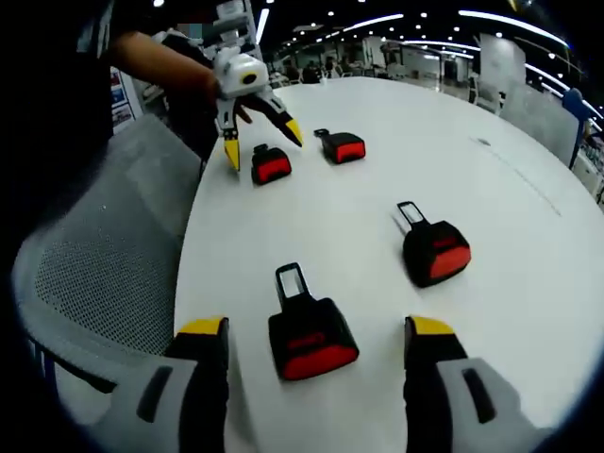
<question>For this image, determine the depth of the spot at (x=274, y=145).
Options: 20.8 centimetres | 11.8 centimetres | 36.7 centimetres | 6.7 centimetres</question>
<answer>36.7 centimetres</answer>
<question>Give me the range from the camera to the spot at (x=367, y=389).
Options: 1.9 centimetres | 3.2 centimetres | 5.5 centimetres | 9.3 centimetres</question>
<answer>9.3 centimetres</answer>
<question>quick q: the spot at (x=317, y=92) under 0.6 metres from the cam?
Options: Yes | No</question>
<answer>No</answer>
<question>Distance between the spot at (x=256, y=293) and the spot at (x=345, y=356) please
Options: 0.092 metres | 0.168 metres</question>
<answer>0.092 metres</answer>
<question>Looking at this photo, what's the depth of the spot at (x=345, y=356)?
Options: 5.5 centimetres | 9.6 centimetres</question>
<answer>9.6 centimetres</answer>
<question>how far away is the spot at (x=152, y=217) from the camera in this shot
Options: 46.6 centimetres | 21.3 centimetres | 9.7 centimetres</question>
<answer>21.3 centimetres</answer>
